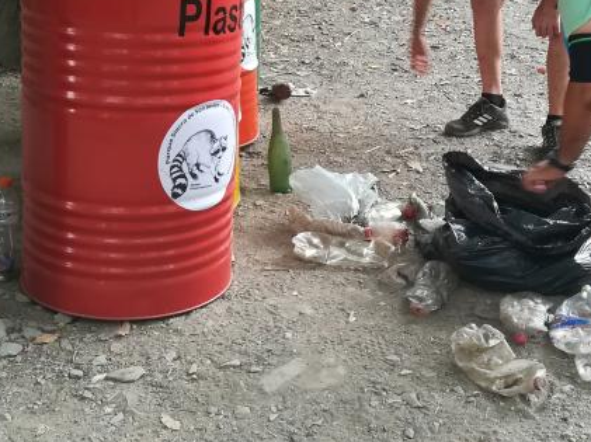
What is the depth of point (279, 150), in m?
4.340
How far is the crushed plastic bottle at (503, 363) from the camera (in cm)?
307.0
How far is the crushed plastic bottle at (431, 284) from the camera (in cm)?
352.1
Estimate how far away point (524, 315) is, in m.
3.367
